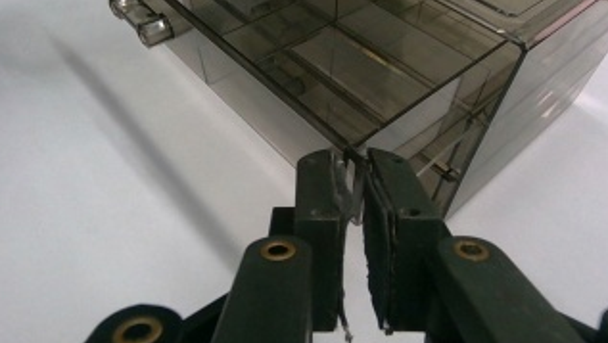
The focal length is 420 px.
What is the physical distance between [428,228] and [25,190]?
217mm

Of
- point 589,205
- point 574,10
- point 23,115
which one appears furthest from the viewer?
point 23,115

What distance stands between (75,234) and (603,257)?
246mm

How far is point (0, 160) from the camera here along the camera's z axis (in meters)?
0.23

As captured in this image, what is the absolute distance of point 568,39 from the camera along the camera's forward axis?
0.463ft

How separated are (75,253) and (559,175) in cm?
24.2

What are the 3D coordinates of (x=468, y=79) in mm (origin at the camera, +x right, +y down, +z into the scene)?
(44, -24, 109)

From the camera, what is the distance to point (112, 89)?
10.21 inches

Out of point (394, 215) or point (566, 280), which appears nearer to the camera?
point (394, 215)

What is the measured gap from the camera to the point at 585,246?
0.19 meters

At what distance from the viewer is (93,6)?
31.3 cm

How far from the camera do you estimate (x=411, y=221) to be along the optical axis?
0.07 meters

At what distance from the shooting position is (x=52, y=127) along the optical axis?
0.789 ft

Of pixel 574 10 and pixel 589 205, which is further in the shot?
pixel 589 205

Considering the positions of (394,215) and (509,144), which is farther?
(509,144)

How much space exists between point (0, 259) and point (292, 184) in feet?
0.45

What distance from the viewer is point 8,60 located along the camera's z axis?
0.28 metres

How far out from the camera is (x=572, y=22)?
129 millimetres

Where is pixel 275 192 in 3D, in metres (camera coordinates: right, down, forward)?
(-0.014, 0.011, 0.211)

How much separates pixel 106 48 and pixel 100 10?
4.9 cm

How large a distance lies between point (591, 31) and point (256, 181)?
0.16 m

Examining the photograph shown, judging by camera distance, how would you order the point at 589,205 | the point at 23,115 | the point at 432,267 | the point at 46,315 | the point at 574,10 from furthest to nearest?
the point at 23,115 → the point at 589,205 → the point at 46,315 → the point at 574,10 → the point at 432,267

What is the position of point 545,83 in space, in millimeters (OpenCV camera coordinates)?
(95, -35, 160)
